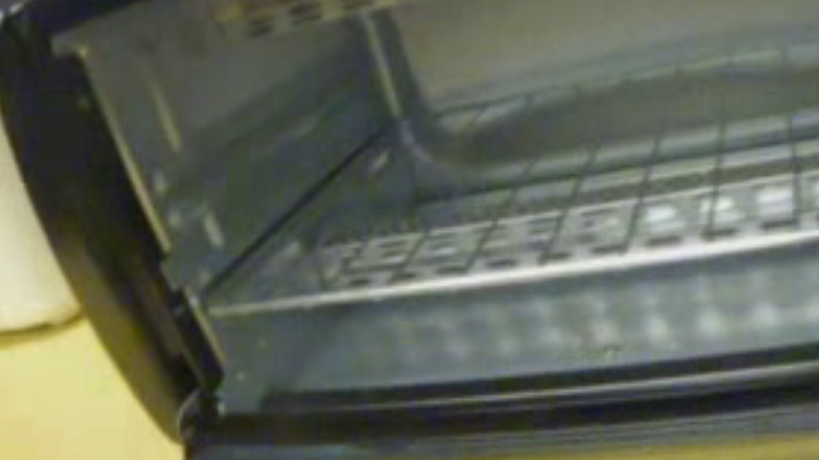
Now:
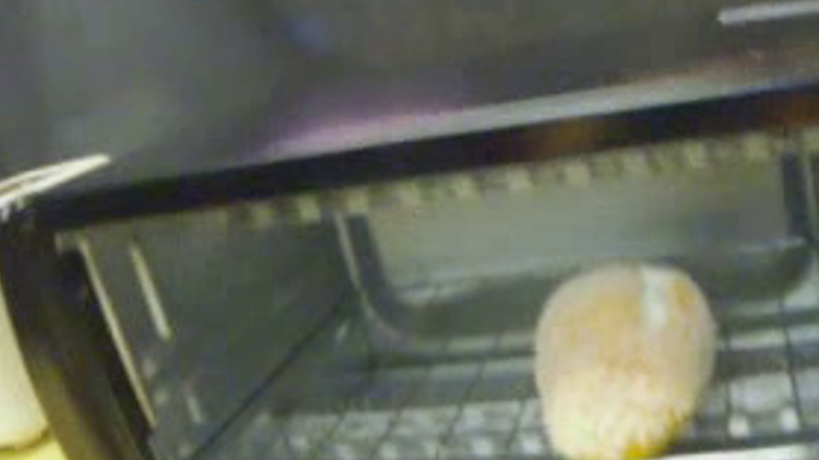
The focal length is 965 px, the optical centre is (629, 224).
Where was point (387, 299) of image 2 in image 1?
[426, 125]
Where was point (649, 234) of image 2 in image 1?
[701, 41]
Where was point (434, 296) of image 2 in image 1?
[475, 120]
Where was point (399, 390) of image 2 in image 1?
[438, 215]
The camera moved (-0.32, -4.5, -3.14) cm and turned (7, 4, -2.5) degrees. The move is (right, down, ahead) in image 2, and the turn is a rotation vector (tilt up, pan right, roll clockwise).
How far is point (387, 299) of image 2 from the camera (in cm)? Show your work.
In image 1: (426, 125)
Lens distortion: too large to triangulate
Depth ≈ 49.5 cm
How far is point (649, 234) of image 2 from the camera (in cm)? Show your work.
In image 1: (701, 41)
Lens distortion: too large to triangulate
Depth ≈ 48.4 cm
